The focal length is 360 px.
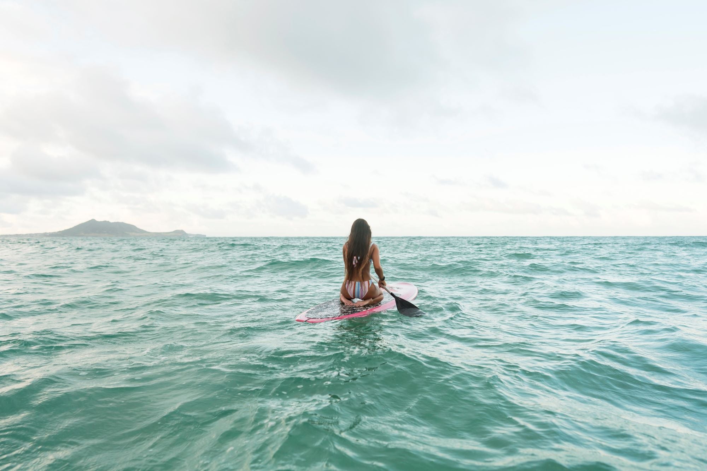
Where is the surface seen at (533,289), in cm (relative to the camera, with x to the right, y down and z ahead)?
(595, 179, 1175)

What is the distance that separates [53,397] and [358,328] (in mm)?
4488

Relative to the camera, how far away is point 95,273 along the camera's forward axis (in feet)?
54.3

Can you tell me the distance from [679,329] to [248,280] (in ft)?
41.3

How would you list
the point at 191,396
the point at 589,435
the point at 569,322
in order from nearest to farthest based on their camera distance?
the point at 589,435
the point at 191,396
the point at 569,322

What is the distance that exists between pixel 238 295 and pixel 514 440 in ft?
28.9

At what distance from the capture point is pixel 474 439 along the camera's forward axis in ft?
10.6

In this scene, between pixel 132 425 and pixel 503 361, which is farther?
pixel 503 361

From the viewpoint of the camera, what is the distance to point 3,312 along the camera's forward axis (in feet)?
26.8

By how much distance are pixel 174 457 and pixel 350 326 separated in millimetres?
4201

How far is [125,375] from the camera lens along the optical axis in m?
4.68

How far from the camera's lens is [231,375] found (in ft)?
14.9

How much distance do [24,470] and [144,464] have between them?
891 mm

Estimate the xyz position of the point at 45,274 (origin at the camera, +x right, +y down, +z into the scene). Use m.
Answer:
(-13.61, 1.73, 15.74)

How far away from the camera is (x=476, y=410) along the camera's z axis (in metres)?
3.75

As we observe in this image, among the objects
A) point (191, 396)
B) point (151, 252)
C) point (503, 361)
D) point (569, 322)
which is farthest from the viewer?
point (151, 252)

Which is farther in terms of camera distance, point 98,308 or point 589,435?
point 98,308

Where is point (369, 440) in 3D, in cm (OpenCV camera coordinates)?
(14, 180, 312)

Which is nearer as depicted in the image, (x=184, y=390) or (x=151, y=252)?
(x=184, y=390)

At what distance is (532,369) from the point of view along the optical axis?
498 centimetres

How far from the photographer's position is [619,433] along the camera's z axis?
341 centimetres

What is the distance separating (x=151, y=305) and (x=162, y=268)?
10629 millimetres

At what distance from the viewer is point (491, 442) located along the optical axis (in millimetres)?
3195
